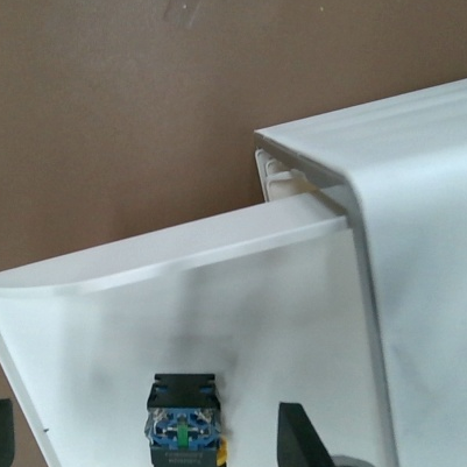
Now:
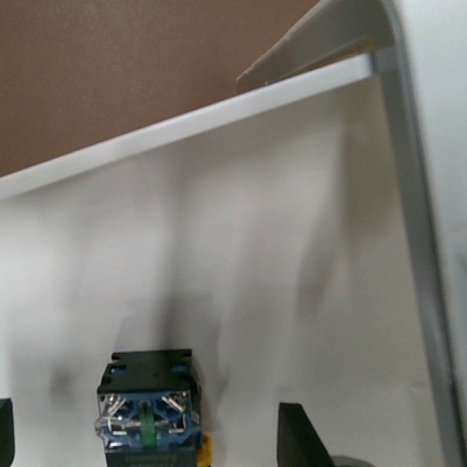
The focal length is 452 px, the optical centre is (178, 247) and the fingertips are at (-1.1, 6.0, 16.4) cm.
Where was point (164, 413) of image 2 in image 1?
[195, 423]
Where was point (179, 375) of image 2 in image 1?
[207, 396]
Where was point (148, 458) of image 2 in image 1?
[182, 454]
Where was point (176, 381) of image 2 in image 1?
[205, 400]
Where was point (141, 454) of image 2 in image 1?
[177, 451]
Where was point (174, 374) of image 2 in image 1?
[202, 394]
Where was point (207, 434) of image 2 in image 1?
[224, 439]
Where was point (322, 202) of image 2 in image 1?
[312, 281]
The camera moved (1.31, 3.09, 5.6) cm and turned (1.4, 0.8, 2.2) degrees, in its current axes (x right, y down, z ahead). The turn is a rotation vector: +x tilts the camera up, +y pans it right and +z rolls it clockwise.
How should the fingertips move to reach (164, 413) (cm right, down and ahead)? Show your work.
Match in image 1: (195, 423)
Lens distortion: small
With the camera's turn undone = (195, 423) rotated by (-1.4, -0.8, -2.2) degrees = (196, 435)
Disparity in x = 196 − 164 = 32 px
Pixels from centre = 196 − 178 = 18 px
Depth = (focal length × move right − pixels from centre × move ahead) ÷ disparity = (452 × 1.31 − 18 × 5.6) ÷ 32 = (592.12 − 100.8) ÷ 32 = 491.32 ÷ 32 = 15.4 cm
Right of the camera = (x − centre x) × depth ÷ focal length = (164 − 178) × 15.4 ÷ 452 = -0.5 cm
Down from the camera = (y − centre y) × depth ÷ focal length = (413 − 247) × 15.4 ÷ 452 = 5.7 cm
From the fingertips = (right, down, depth) − fingertips = (-0.5, 5.7, 15.4) − (-1.1, 6.0, 16.4) = (0.6, -0.3, -1.0) cm
Would closing now pinch that exact spot? yes
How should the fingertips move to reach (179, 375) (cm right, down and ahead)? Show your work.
Match in image 1: (207, 396)
Lens distortion: small
With the camera's turn undone = (207, 396) rotated by (-1.4, -0.8, -2.2) degrees = (207, 407)
Disparity in y = 407 − 375 = 32 px
Pixels from centre = 407 − 247 = 160 px
Depth = (focal length × move down − pixels from centre × move ahead) ÷ disparity = (452 × 3.09 − 160 × 5.6) ÷ 32 = (1396.68 − 896) ÷ 32 = 500.68 ÷ 32 = 15.6 cm
Right of the camera = (x − centre x) × depth ÷ focal length = (179 − 178) × 15.6 ÷ 452 = 0.0 cm
Down from the camera = (y − centre y) × depth ÷ focal length = (375 − 247) × 15.6 ÷ 452 = 4.4 cm
From the fingertips = (right, down, depth) − fingertips = (0.0, 4.4, 15.6) − (-1.1, 6.0, 16.4) = (1.1, -1.6, -0.8) cm
Would closing now pinch that exact spot? maybe
